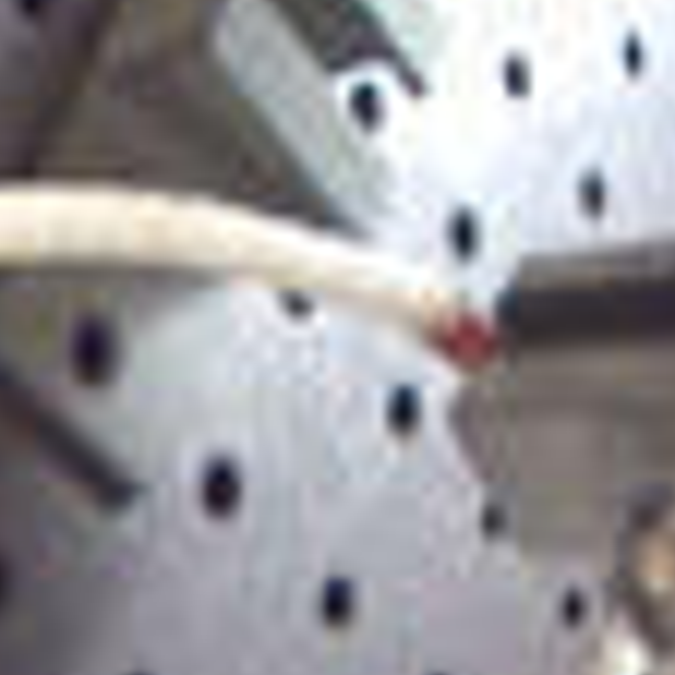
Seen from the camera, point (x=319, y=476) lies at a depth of 18.0 cm.
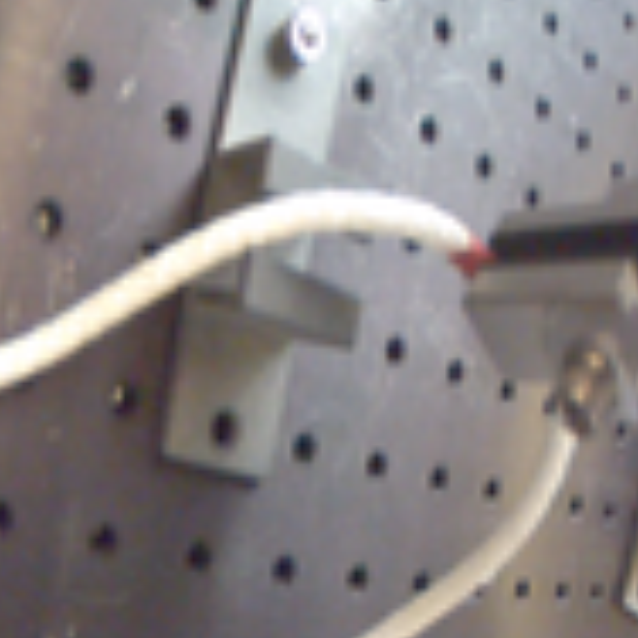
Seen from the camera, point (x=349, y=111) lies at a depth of 18.8 cm.
